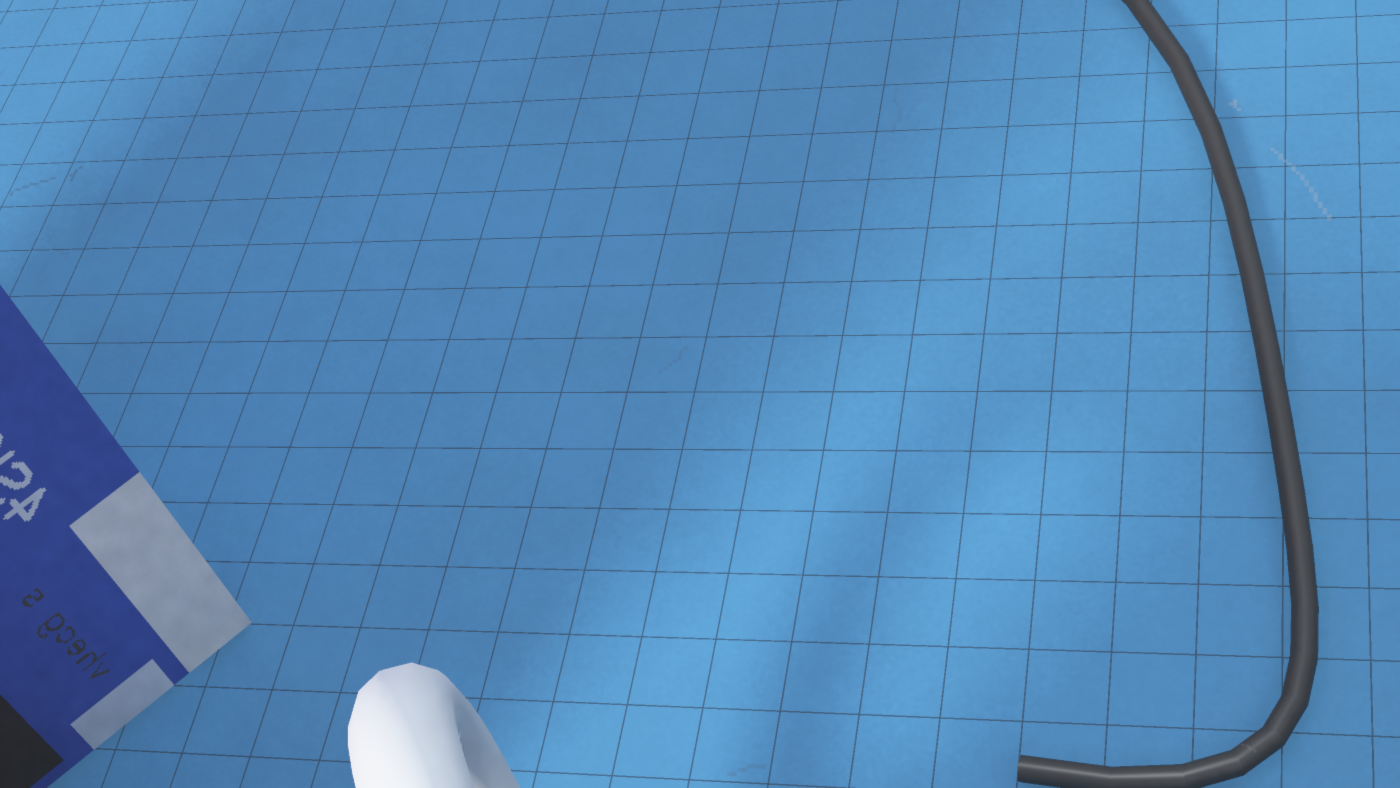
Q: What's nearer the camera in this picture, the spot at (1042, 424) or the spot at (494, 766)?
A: The spot at (494, 766)
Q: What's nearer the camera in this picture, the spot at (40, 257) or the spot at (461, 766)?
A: The spot at (461, 766)
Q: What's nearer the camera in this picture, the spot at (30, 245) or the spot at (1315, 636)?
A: The spot at (1315, 636)
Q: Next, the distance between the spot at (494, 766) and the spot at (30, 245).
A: 0.166 m
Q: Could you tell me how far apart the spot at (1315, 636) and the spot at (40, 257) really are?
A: 0.206 m
